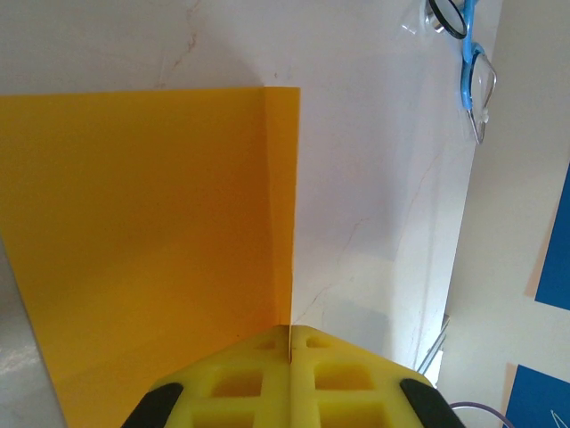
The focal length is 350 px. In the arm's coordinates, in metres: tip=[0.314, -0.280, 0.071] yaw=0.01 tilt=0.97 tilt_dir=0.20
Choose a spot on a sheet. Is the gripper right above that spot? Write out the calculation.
Sheet: at (143, 223)
Spot straight below the gripper: (174, 292)
Gap right in the picture ~ -0.008 m
Gap up in the picture ~ 0.027 m
Picture right, in the arm's axes = (cos(yaw), sin(yaw)) = (cos(0.01), sin(0.01)) = (1.000, 0.010)
Picture up, in the arm's axes = (-sin(yaw), cos(yaw)) = (-0.010, 1.000)
Move = gap right * picture right + gap up * picture up = -0.008 * (1.000, 0.010) + 0.027 * (-0.010, 1.000) = (-0.008, 0.027) m
New position = tip + move = (0.314, -0.280) + (-0.008, 0.027) = (0.306, -0.253) m
Distance to move = sqrt((-0.008)**2 + 0.027**2) = 0.028 m
Lined up (within 0.02 m)? 0.028 >= 0.02, so no
